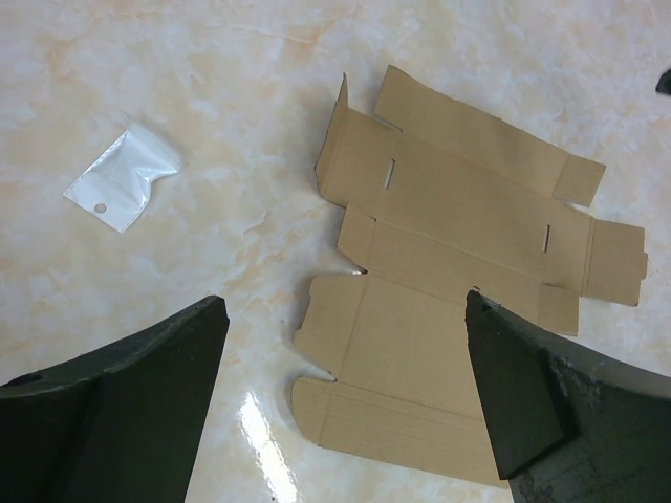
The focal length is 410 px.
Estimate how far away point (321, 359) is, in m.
0.33
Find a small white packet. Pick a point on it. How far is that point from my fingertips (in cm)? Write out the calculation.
Where the fingertips would meet: at (343, 305), depth ≈ 14.9 cm
Small white packet: at (112, 189), depth ≈ 30.1 cm
Forward = object depth - fingertip depth = 30.1 - 14.9 = 15.2 cm
Right of the fingertips ≈ -17.0 cm
Down from the fingertips ≈ -6.6 cm
Straight-line distance = √(forward² + right² + down²) = √(15.2² + (-17.0)² + (-6.6)²) = 23.7 cm
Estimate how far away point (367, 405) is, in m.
0.33
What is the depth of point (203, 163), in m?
0.33
